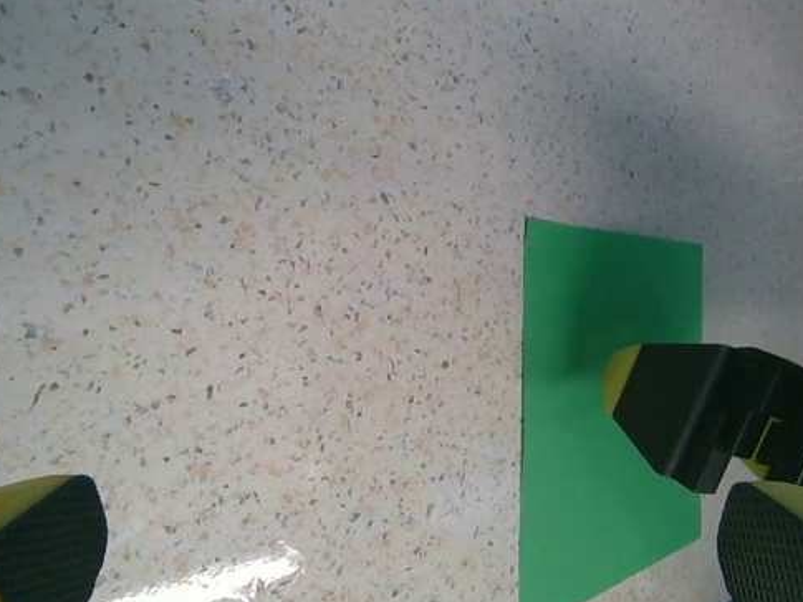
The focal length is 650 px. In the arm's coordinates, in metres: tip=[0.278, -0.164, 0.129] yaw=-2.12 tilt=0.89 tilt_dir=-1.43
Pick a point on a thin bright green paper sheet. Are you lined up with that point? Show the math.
Thin bright green paper sheet: at (605, 291)
Going straight down, the gripper lands at: (117, 407)
Error right in the image ≈ 0.257 m
Error up in the image ≈ 0.036 m
Image right, in the arm's axes = (cos(yaw), sin(yaw)) = (cos(-2.12), sin(-2.12)) = (-0.522, -0.853)
Image up, in the arm's axes = (-sin(yaw), cos(yaw)) = (0.853, -0.522)
Move = error right * image right + error up * image up = 0.257 * (-0.522, -0.853) + 0.036 * (0.853, -0.522) = (-0.103, -0.238) m
Goal = tip + move = (0.278, -0.164) + (-0.103, -0.238) = (0.175, -0.402) m
Length of the move = sqrt((-0.103)^2 + (-0.238)^2) = 0.259 m
Lined up (within 0.02 m)? 0.259 >= 0.02, so no
